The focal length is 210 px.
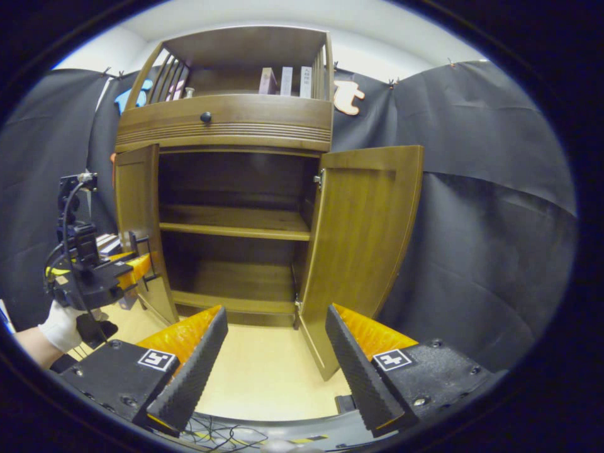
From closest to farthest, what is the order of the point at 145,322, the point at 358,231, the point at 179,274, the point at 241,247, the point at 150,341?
1. the point at 150,341
2. the point at 358,231
3. the point at 145,322
4. the point at 179,274
5. the point at 241,247

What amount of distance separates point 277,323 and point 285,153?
23.94 inches

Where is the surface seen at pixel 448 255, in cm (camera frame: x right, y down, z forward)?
(62.7, 13.1, 67.6)

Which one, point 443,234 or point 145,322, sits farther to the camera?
point 443,234

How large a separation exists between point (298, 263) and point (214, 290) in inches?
12.34

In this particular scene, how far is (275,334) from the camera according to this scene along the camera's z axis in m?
0.571

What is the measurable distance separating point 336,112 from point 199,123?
84.3cm

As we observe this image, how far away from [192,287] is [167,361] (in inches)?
25.86

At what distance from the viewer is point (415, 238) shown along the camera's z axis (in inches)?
35.26

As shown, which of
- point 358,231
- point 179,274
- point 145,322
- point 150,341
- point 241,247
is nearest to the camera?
point 150,341

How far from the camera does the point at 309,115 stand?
1.318 feet

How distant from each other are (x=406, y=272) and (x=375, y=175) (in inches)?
34.77

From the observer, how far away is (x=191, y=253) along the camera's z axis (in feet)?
2.586

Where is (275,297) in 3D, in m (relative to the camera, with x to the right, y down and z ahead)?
(-0.083, 0.272, 0.632)

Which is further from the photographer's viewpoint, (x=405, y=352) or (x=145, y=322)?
(x=145, y=322)

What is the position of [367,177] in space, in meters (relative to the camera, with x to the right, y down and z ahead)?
(0.099, -0.083, 0.281)

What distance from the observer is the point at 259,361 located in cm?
44.2

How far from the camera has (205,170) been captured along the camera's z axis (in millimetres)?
685

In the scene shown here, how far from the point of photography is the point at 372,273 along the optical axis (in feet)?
0.858

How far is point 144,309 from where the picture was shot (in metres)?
0.520

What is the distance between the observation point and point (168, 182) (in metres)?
0.661

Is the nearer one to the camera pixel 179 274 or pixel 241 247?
pixel 179 274

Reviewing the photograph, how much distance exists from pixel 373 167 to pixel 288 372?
0.584m
